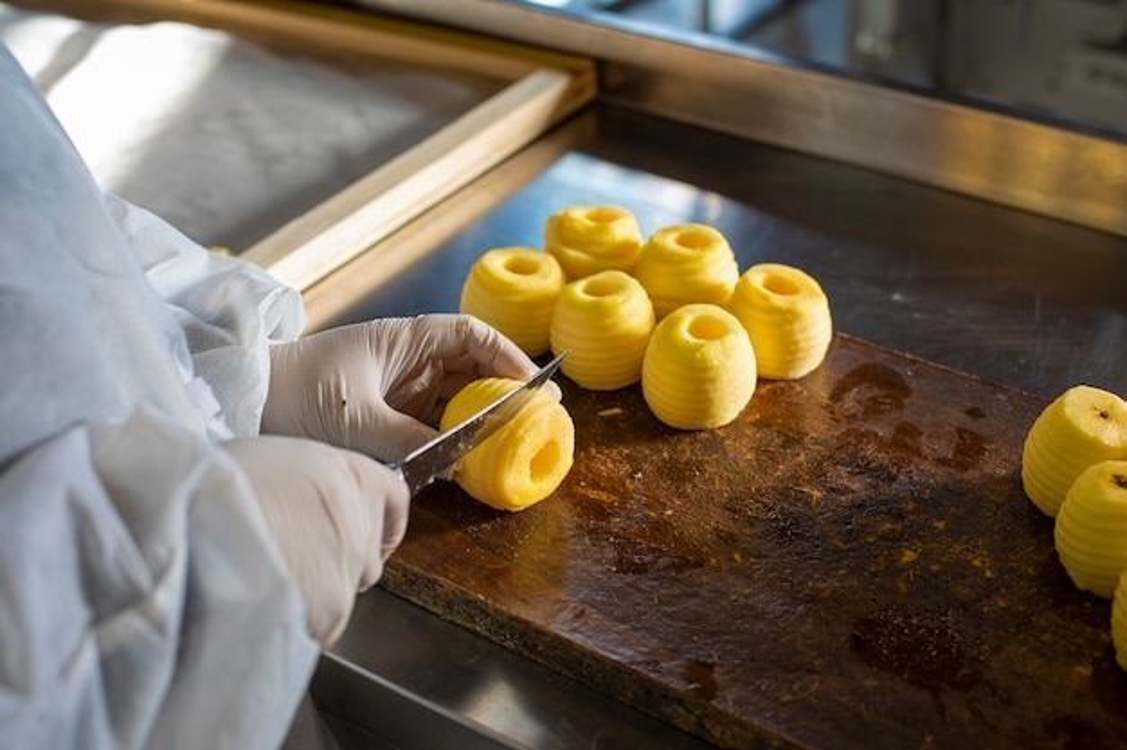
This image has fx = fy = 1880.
narrower than 0.034 m, the peeled yellow apple at [513, 446]? Format: JSON
Answer:
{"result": false}
How far off is the knife at [468, 432] from whoever took this picture, in m? No need to be exact. Format: JSON
Answer:
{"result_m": 1.01}
What's the length of the vector from the knife at [468, 432] to the white latex glove at [384, 380], in m? No need to be exact. Format: JSON
Answer:
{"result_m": 0.10}
